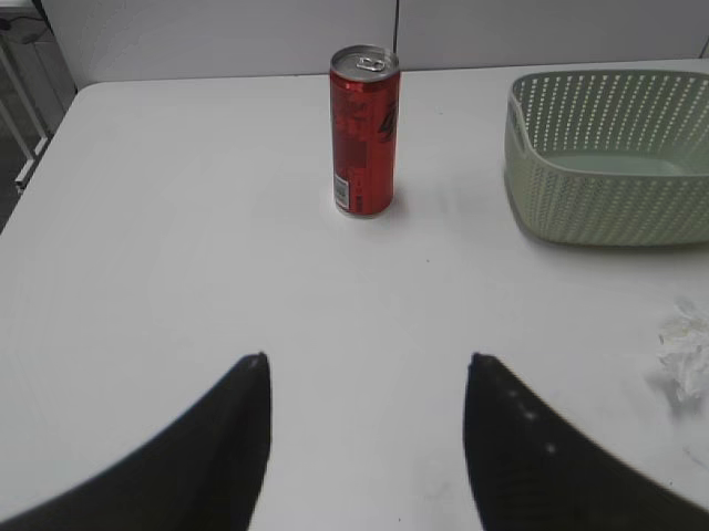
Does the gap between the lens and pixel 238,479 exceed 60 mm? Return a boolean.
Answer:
True
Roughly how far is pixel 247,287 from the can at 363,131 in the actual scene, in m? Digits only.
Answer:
0.157
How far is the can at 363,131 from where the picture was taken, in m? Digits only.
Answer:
0.428
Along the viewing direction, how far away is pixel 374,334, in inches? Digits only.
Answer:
16.2
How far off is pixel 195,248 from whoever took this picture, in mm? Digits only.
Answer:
475
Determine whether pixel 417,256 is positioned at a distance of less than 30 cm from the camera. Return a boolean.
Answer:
False
